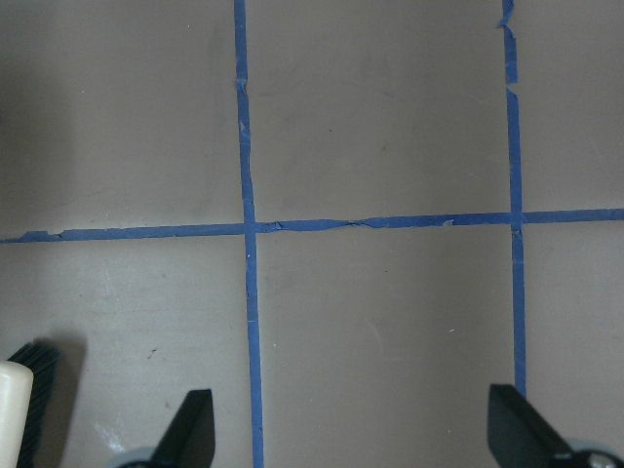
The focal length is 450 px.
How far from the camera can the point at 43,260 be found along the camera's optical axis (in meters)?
0.419

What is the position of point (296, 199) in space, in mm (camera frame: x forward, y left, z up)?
(403, 15, 31)

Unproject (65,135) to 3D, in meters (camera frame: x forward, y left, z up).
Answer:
(0.414, 0.227, 0.090)

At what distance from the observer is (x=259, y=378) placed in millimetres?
410

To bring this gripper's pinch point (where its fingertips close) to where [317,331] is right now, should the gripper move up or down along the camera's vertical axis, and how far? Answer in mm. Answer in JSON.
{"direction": "down", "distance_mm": 30}

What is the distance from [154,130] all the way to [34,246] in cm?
15.6

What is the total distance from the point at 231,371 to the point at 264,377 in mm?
31

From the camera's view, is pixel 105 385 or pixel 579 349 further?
pixel 105 385

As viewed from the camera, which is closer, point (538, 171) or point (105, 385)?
point (538, 171)

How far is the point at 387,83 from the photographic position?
39.6 cm

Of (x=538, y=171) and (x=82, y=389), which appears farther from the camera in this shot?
(x=82, y=389)

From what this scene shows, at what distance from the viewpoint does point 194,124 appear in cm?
40.7

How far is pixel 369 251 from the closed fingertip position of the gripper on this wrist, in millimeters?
248

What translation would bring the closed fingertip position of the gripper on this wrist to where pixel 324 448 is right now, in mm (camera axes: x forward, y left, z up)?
(248, 3, -135)

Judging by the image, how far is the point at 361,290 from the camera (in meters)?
0.403

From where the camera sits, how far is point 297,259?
0.405 m

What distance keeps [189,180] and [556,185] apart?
12.65 inches

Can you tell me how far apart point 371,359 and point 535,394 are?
0.146 meters

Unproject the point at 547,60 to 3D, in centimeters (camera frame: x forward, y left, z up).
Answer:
(38.8, -20.0, 14.9)

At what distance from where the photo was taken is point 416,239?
15.69 inches

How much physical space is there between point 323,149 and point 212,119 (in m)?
0.103

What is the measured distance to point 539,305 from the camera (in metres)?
0.394

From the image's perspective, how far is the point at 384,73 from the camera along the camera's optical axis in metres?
0.396

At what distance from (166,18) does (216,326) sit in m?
0.280

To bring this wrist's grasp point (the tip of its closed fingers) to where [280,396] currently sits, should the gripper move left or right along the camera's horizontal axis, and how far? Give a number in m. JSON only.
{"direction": "left", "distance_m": 0.042}
